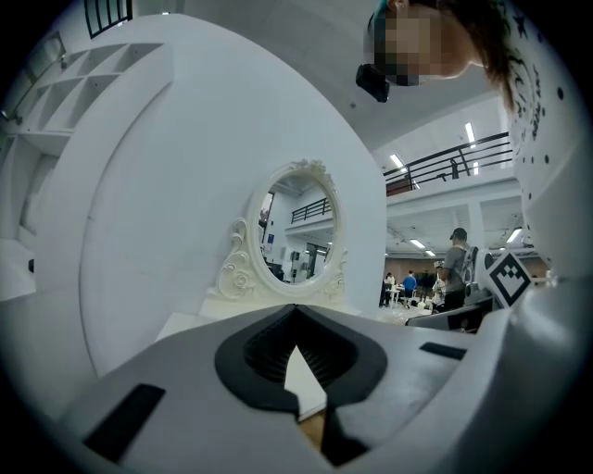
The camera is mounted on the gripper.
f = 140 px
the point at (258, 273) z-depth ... 543mm
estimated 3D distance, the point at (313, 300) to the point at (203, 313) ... 496mm
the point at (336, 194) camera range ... 789mm
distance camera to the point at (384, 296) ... 5260mm
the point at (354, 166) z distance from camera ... 983mm
